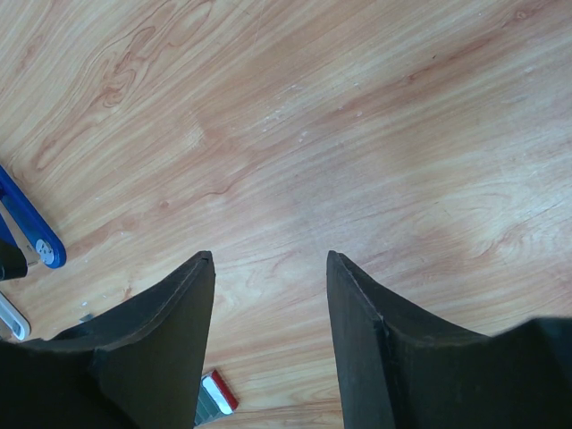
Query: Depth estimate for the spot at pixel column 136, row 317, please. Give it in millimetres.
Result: Its depth is about 82 millimetres.
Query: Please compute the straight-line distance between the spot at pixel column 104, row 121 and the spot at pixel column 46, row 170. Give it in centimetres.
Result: It's about 10.4 centimetres.
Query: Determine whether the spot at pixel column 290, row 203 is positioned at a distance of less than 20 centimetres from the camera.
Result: no
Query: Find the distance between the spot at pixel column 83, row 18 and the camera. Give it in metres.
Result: It's roughly 0.297 metres from the lens.
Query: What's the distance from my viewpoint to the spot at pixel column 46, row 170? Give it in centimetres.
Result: Roughly 36.7 centimetres.
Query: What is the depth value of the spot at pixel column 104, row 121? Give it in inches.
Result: It's about 12.5 inches away.
